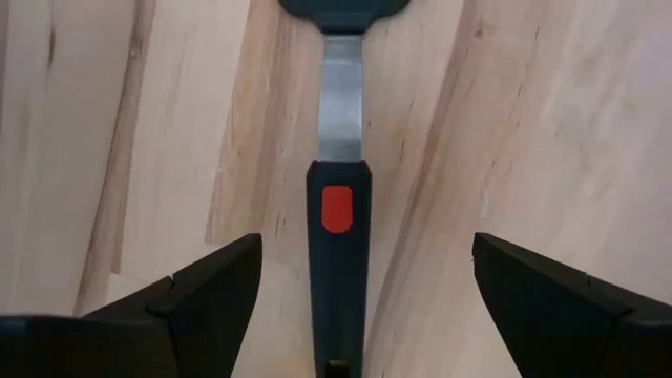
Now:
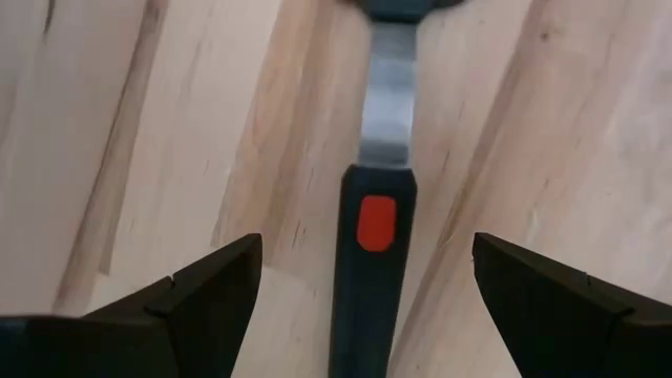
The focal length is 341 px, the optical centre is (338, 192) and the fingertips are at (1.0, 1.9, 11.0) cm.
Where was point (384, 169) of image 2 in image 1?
[341, 162]
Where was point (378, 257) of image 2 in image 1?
[342, 238]
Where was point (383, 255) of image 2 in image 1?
[346, 235]
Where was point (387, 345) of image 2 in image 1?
[362, 318]
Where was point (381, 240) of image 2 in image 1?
[343, 223]
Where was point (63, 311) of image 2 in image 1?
[83, 308]
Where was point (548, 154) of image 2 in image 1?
[492, 138]
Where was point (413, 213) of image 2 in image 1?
[370, 198]
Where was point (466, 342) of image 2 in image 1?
[437, 308]
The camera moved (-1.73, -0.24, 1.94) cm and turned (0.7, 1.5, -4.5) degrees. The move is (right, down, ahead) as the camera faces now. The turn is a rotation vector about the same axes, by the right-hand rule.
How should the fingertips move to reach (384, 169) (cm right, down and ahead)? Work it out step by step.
Match in image 1: (341, 162)
Lens distortion: small
With the camera's turn undone = (341, 162) rotated by (-0.7, -1.5, 4.5) degrees = (334, 166)
Disparity in x = 334 - 384 = -50 px
Pixels from centre = 334 - 338 = -4 px
Depth = (focal length * move right - pixels from centre * move ahead) / disparity = (341 * (-1.73) - (-4) * 1.94) / (-50) = (-589.93 - (-7.76)) / (-50) = -582.17 / (-50) = 11.6 cm
Right of the camera = (x - centre x) * depth / focal length = (384 - 338) * 11.6 / 341 = 1.6 cm
Down from the camera = (y - centre y) * depth / focal length = (169 - 192) * 11.6 / 341 = -0.8 cm
Offset = (right, down, depth) - fingertips = (1.6, -0.8, 11.6) - (1.0, 1.9, 11.0) = (0.6, -2.7, 0.6) cm
Between the fingers? no
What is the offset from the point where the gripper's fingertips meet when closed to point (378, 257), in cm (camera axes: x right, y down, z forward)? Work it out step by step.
Match in image 1: (342, 238)
Lens distortion: small
With the camera's turn undone = (342, 238) rotated by (-0.7, -1.5, 4.5) degrees = (329, 242)
Disparity in x = 329 - 378 = -49 px
Pixels from centre = 329 - 338 = -9 px
Depth = (focal length * move right - pixels from centre * move ahead) / disparity = (341 * (-1.73) - (-9) * 1.94) / (-49) = (-589.93 - (-17.46)) / (-49) = -572.47 / (-49) = 11.7 cm
Right of the camera = (x - centre x) * depth / focal length = (378 - 338) * 11.7 / 341 = 1.4 cm
Down from the camera = (y - centre y) * depth / focal length = (257 - 192) * 11.7 / 341 = 2.2 cm
Offset = (right, down, depth) - fingertips = (1.4, 2.2, 11.7) - (1.0, 1.9, 11.0) = (0.4, 0.3, 0.7) cm
Between the fingers? maybe
